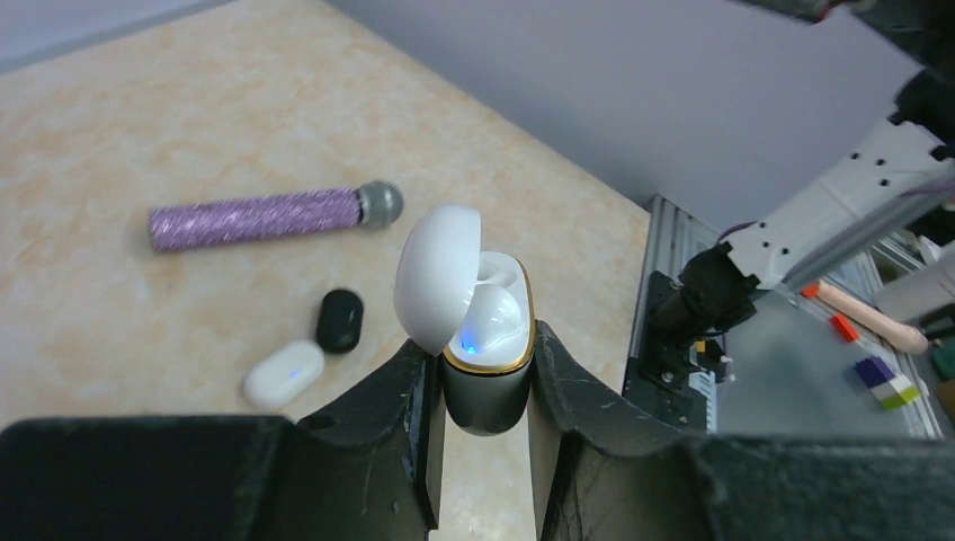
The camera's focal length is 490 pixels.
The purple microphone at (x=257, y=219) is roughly 4.0 cm across.
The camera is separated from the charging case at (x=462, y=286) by 10.6 cm.
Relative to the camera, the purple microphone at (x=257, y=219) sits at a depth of 44.6 cm.
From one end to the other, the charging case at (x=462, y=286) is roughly 5.3 cm.
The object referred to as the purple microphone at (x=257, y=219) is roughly 23.1 cm long.
